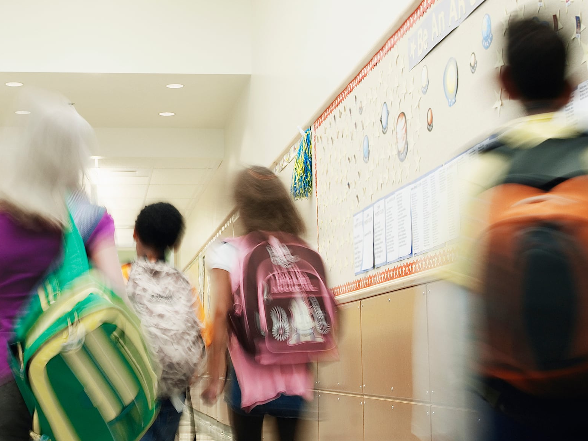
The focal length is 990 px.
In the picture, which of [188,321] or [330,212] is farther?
[330,212]

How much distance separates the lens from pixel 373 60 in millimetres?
5313

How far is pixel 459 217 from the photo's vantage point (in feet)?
5.93

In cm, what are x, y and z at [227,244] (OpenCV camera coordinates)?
(-22, 8, 319)

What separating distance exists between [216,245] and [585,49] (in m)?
1.25

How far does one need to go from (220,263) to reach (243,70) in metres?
6.72

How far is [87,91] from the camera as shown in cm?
1014

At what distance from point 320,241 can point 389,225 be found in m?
1.96

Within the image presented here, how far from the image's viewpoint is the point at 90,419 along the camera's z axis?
195 centimetres

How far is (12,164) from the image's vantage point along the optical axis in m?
2.05

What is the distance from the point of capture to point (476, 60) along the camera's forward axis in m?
3.85

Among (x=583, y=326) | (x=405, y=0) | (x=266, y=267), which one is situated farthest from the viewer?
(x=405, y=0)

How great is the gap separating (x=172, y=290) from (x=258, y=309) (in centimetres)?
45

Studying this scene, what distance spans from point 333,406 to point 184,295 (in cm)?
268

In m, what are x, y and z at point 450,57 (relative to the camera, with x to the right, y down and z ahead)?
(0.62, -0.66, 4.12)

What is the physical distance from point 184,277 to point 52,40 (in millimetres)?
6441

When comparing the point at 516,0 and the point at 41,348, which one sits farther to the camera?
the point at 516,0

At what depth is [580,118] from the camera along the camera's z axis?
2.85 m

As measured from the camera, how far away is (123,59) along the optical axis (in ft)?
31.0

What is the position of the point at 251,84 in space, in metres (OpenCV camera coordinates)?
(-0.42, -1.34, 9.80)

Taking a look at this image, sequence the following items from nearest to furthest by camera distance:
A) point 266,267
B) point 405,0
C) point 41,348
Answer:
point 41,348 → point 266,267 → point 405,0

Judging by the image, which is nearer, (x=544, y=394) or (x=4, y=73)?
(x=544, y=394)

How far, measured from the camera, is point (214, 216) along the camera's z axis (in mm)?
13019
